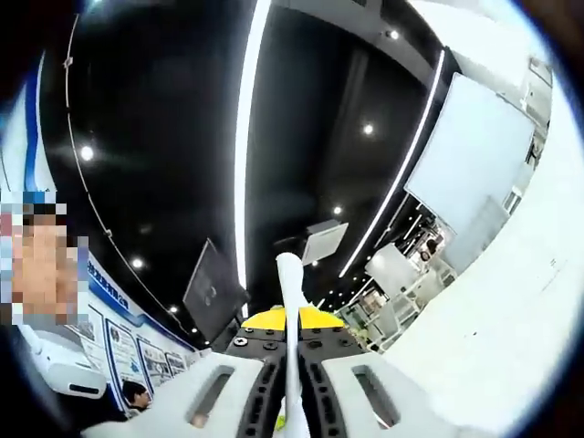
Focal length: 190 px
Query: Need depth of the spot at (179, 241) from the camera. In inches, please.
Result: 96 inches from the camera.
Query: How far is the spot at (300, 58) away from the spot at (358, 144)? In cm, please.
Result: They're about 168 centimeters apart.
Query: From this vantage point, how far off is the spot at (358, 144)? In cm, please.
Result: The spot at (358, 144) sits about 283 centimeters away.
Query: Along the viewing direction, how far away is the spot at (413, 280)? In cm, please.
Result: 522 centimeters.
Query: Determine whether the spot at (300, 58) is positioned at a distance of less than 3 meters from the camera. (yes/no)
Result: Yes.
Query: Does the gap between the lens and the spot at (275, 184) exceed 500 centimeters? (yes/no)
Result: No.
